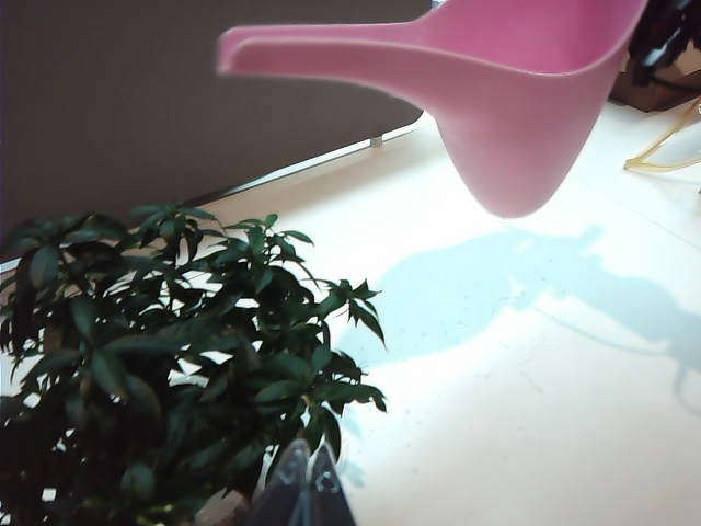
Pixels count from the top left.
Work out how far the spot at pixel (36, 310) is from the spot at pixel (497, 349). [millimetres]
About 464mm.

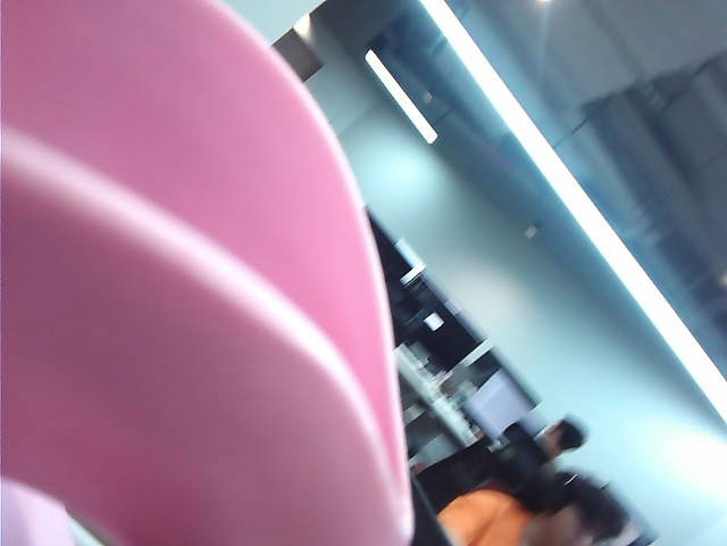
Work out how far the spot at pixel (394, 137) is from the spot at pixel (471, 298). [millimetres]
About 1520mm.

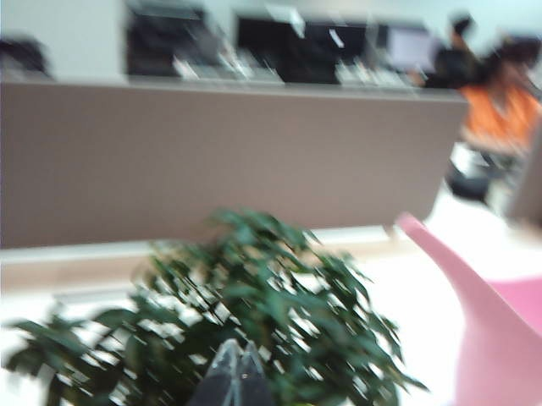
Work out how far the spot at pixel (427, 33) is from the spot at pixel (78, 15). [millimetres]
About 2716mm.

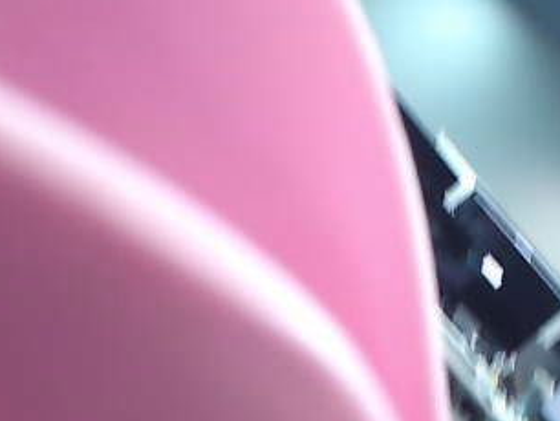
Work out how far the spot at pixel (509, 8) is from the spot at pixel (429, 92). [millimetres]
About 603mm.

